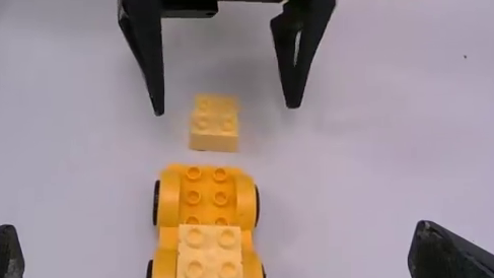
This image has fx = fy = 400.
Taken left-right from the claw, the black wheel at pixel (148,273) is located 3.4 cm to the left.
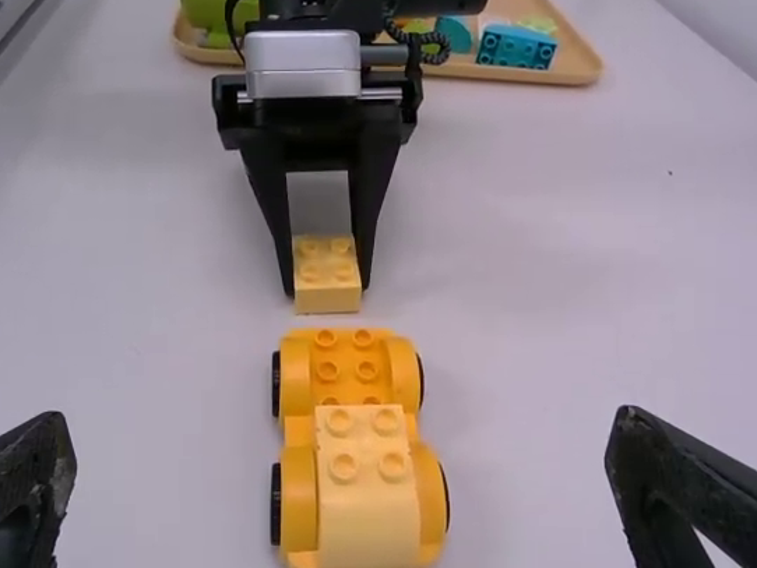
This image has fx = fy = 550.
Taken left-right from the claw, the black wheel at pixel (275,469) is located 2.3 cm to the left.
